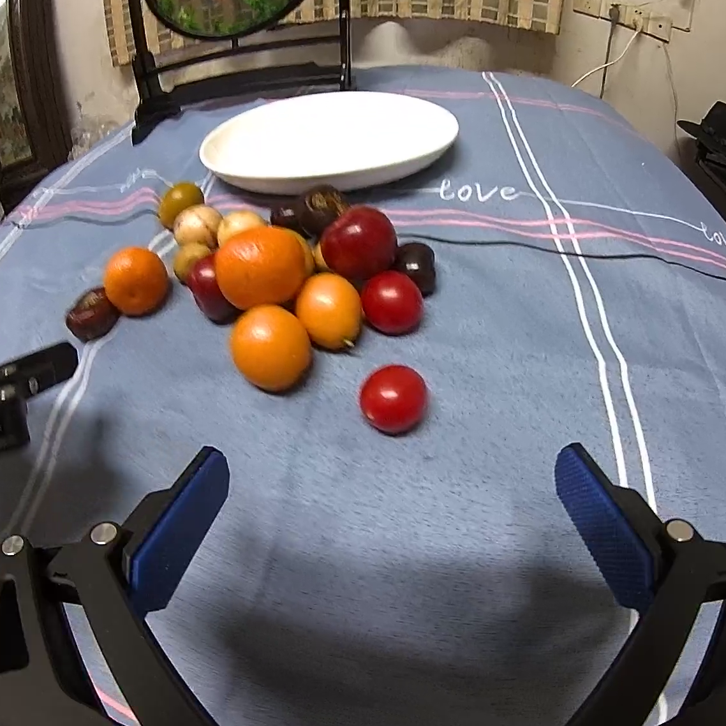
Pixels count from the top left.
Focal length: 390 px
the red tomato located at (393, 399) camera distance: 16 cm.
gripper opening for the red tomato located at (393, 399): 3 cm.
